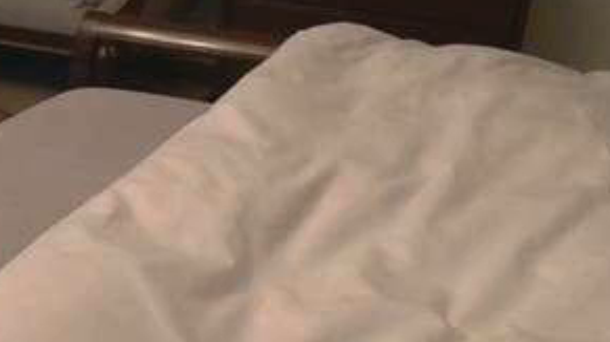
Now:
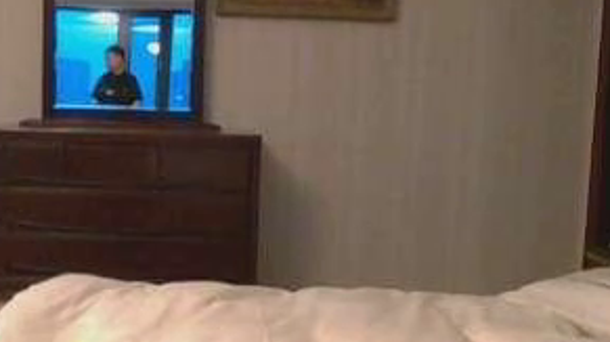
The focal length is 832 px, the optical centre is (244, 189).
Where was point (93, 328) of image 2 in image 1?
[379, 69]
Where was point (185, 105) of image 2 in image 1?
out of view
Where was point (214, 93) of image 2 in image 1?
out of view
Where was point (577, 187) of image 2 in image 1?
out of view
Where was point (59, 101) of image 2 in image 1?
out of view
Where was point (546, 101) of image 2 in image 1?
out of view
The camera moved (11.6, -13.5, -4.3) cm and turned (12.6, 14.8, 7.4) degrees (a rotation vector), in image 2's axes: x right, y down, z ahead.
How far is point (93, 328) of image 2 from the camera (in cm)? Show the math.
Same point in image 1: (379, 69)
Lens distortion: small
With the camera's turn undone = (379, 69) rotated by (-12.6, -14.8, -7.4) degrees = (158, 251)
Shift in y = 251 - 328 = -77 px
Pixels from centre = 251 - 189 = 62 px
Depth = (focal length × move down - pixels from centre × move ahead) / shift = (832 × (-13.5) - 62 × (-4.3)) / (-77) = (-11232 - (-266.6)) / (-77) = -10965.4 / (-77) = 142.4 cm
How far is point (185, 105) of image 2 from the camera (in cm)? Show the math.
Same point in image 1: out of view, so can't triangulate
Depth ≈ 358.9 cm
